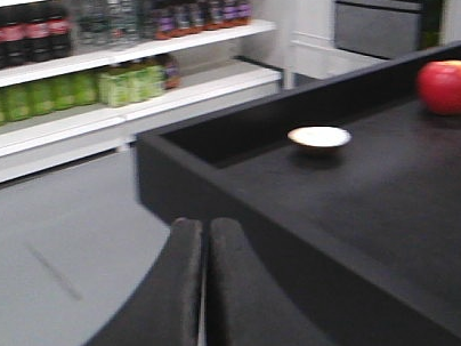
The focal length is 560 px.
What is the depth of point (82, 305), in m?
1.576
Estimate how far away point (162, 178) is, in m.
0.674
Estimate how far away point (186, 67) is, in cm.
301.5
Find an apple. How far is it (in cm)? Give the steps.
Location: (450, 86)
Edges: (451, 59), (451, 114)
Span in the image = 114 - 59 = 55 px
Actual span ≈ 8.6 cm
Depth = focal length · actual span / span in the image = 560 · 8.6 / 55 = 87.6 cm
